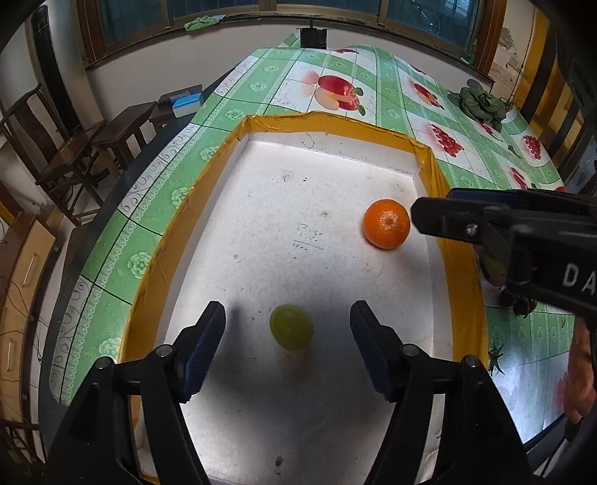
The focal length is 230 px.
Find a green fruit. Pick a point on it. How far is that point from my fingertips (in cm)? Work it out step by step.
Where the fingertips would meet: pixel (286, 304), depth ~ 13.1 cm
Green fruit: pixel (291, 325), depth ~ 11.8 cm
Ahead = object depth - fingertip depth = 11.8 - 13.1 = -1.3 cm
Right of the fingertips ~ 0.2 cm
Down from the fingertips ~ 0.9 cm
Total distance = sqrt(ahead**2 + right**2 + down**2) = sqrt((-1.3)**2 + 0.2**2 + 0.9**2) = 1.6 cm
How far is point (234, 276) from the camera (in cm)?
15.0
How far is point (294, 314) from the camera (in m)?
0.122
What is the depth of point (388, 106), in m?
0.297
